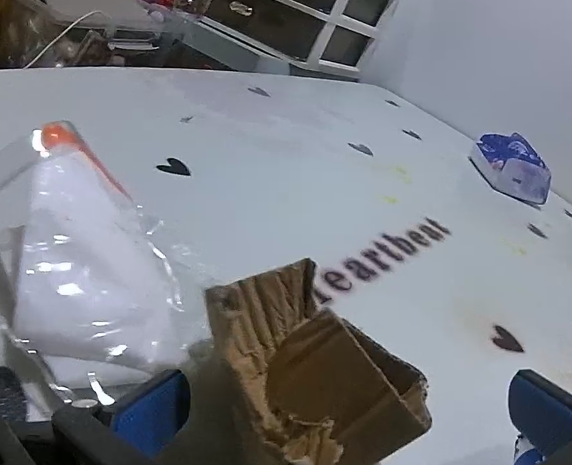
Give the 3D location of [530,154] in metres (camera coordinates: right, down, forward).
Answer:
(0.327, -0.110, 0.591)

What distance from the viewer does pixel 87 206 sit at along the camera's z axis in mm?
178

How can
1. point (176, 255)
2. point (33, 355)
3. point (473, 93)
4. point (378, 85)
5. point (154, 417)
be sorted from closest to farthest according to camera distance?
point (154, 417) < point (33, 355) < point (176, 255) < point (473, 93) < point (378, 85)

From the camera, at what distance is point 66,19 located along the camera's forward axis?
2.072 ft

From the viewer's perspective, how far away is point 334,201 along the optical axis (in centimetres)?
37.8

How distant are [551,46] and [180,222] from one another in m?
0.76

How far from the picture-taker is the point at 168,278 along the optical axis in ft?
0.74

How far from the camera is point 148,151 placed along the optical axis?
1.110ft

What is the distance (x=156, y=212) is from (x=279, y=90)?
0.38m

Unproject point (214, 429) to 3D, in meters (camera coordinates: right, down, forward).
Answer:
(-0.028, 0.071, 0.166)

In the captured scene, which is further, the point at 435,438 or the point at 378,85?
the point at 378,85

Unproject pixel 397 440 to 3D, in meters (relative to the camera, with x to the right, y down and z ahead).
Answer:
(0.033, 0.064, 0.136)

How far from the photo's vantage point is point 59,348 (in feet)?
0.49

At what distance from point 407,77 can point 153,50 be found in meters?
0.49

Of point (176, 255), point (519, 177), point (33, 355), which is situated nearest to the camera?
point (33, 355)

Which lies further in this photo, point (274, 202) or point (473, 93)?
point (473, 93)

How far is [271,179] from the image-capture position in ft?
1.21

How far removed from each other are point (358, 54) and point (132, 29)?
441 millimetres

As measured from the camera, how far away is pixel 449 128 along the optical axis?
32.97 inches

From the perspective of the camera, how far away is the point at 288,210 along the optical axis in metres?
0.34

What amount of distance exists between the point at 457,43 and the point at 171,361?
85.3 centimetres

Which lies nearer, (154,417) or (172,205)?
(154,417)

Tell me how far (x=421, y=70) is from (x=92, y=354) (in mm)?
876
